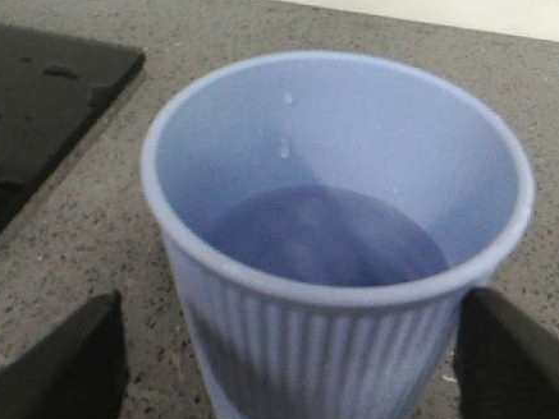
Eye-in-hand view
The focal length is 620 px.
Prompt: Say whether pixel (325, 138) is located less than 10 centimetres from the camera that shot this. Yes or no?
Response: no

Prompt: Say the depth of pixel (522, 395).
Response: about 9.1 centimetres

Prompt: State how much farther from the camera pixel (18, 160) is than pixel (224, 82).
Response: about 12.8 centimetres

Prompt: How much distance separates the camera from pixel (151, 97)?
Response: about 33.6 centimetres

